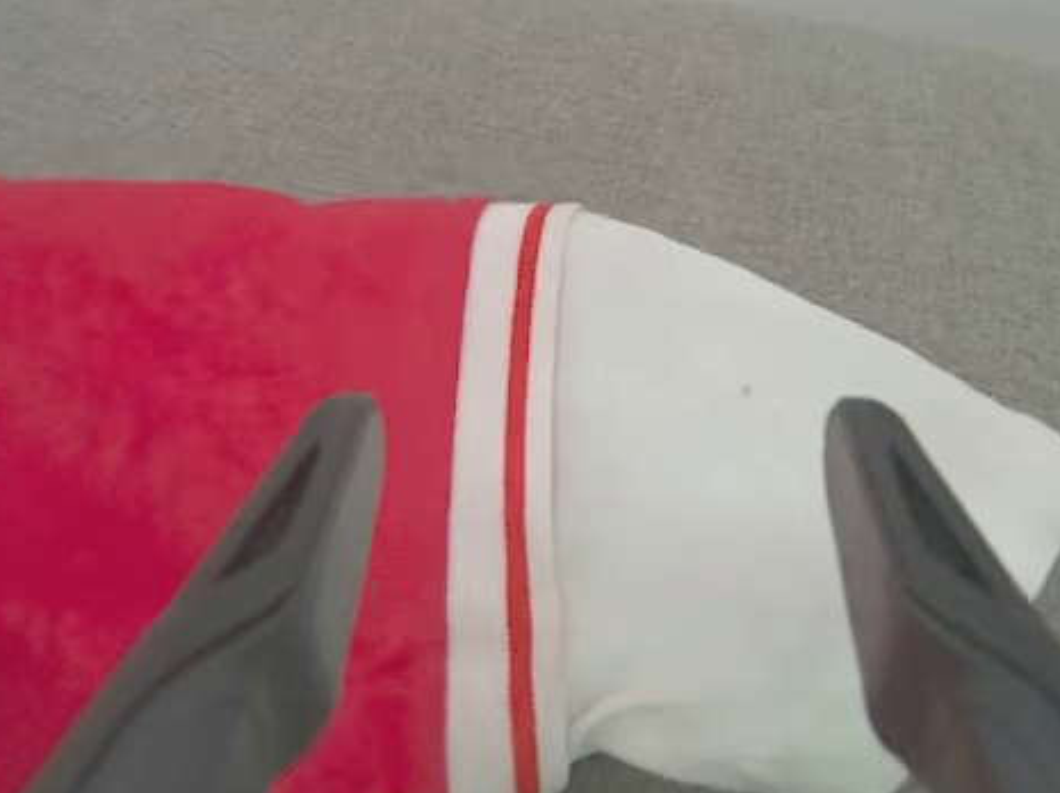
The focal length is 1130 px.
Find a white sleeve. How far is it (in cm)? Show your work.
Pixel: (707, 363)
Endpoints: (635, 764), (851, 322)
Size in the image = sqrt((851 - 635)**2 + (764 - 322)**2) = 492 px
True size ~ 7.9 cm
Distance from the camera = focal length * true size / size in the image = 1130 * 7.9 / 492 = 18.1 cm
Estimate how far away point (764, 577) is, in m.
0.173
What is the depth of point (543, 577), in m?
0.175
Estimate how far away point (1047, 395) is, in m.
0.247
